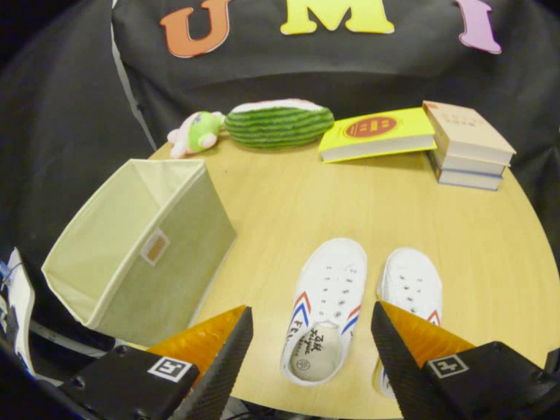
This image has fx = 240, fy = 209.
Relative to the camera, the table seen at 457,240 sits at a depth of 0.315 m.
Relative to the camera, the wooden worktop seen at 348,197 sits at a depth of 0.450 m.
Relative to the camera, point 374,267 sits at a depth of 0.326 m.
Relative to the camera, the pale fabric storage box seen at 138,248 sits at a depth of 0.232 m.
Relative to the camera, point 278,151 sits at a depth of 0.644 m.
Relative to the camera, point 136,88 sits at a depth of 0.860 m.
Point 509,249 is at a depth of 0.266 m.
